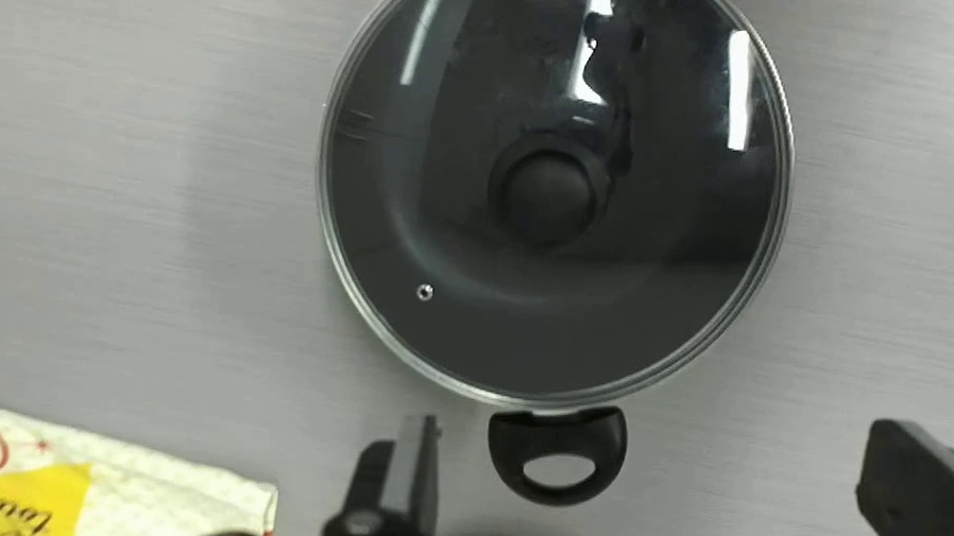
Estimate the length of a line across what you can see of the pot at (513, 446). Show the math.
Physical size ~ 25.4 cm
Edge pixels: (351, 43), (727, 325)
Size in the image = sqrt((727 - 351)**2 + (325 - 43)**2) = 470 px
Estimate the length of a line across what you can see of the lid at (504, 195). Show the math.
Physical size ~ 25.5 cm
Edge pixels: (318, 195), (789, 195)
Size in the image = 789 - 318 = 471 px
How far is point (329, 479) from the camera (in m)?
0.617
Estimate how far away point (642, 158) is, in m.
0.409
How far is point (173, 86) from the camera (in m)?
0.516
